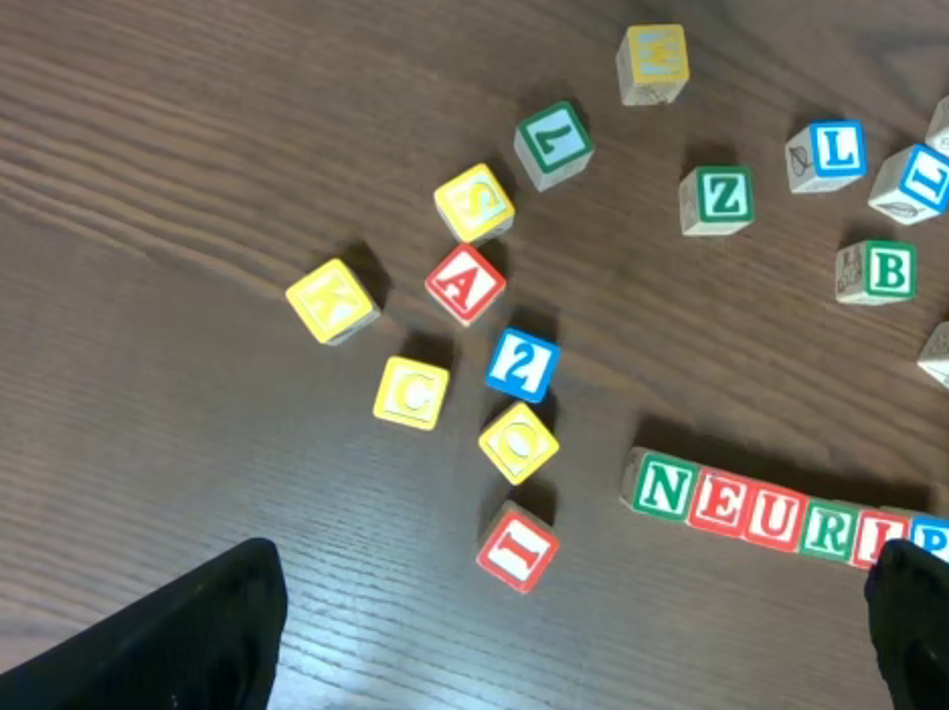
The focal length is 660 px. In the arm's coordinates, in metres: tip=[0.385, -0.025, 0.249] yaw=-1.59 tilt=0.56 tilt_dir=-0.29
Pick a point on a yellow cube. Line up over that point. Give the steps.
Yellow cube: pixel (519, 446)
Spot straight below the gripper: (491, 451)
Error right in the image ≈ 0.013 m
Error up in the image ≈ 0.002 m
Image right, in the arm's axes = (cos(yaw), sin(yaw)) = (cos(-1.59), sin(-1.59)) = (-0.019, -1.000)
Image up, in the arm's axes = (-sin(yaw), cos(yaw)) = (1.000, -0.019)
Move = error right · image right + error up · image up = 0.013 · (-0.019, -1.000) + 0.002 · (1.000, -0.019) = (0.002, -0.013) m
Goal = tip + move = (0.385, -0.025) + (0.002, -0.013) = (0.387, -0.038) m
Distance to move = √(0.002² + (-0.013)²) = 0.013 m
Already lined up (within 0.02 m)? 0.013 < 0.02, so yes
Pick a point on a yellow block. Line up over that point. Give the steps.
Yellow block: pixel (411, 393)
Spot straight below the gripper: (491, 451)
Error right in the image ≈ -0.039 m
Error up in the image ≈ 0.027 m
Image right, in the arm's axes = (cos(yaw), sin(yaw)) = (cos(-1.59), sin(-1.59)) = (-0.019, -1.000)
Image up, in the arm's axes = (-sin(yaw), cos(yaw)) = (1.000, -0.019)
Move = error right · image right + error up · image up = -0.039 · (-0.019, -1.000) + 0.027 · (1.000, -0.019) = (0.028, 0.038) m
Goal = tip + move = (0.385, -0.025) + (0.028, 0.038) = (0.413, 0.013) m
Distance to move = √(0.028² + 0.038²) = 0.047 m
Already lined up (within 0.02 m)? 0.047 ≥ 0.02, so no
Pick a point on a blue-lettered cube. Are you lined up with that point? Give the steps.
Blue-lettered cube: pixel (824, 150)
Spot straight below the gripper: (491, 451)
Error right in the image ≈ 0.174 m
Error up in the image ≈ 0.158 m
Image right, in the arm's axes = (cos(yaw), sin(yaw)) = (cos(-1.59), sin(-1.59)) = (-0.019, -1.000)
Image up, in the arm's axes = (-sin(yaw), cos(yaw)) = (1.000, -0.019)
Move = error right · image right + error up · image up = 0.174 · (-0.019, -1.000) + 0.158 · (1.000, -0.019) = (0.155, -0.177) m
Goal = tip + move = (0.385, -0.025) + (0.155, -0.177) = (0.540, -0.202) m
Distance to move = √(0.155² + (-0.177)²) = 0.235 m
Lined up (within 0.02 m)? 0.235 ≥ 0.02, so no
